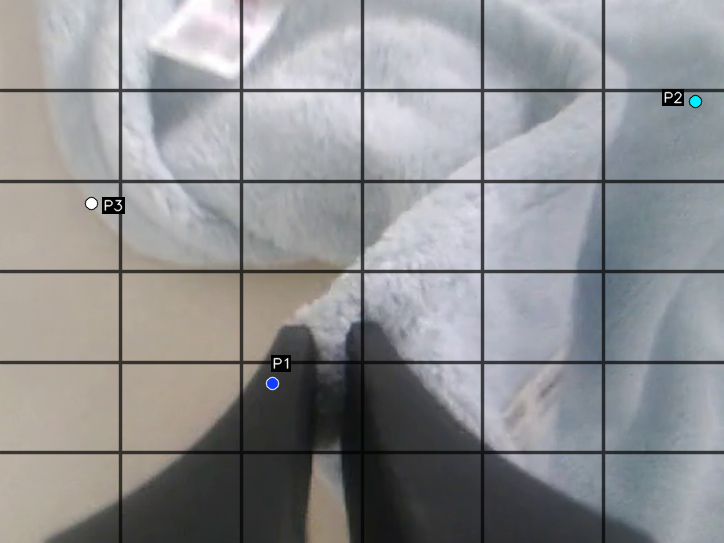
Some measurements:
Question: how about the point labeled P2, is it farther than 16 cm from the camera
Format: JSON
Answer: {"answer": true}

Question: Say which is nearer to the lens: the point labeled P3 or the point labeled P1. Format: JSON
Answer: {"answer": "point labeled P1"}

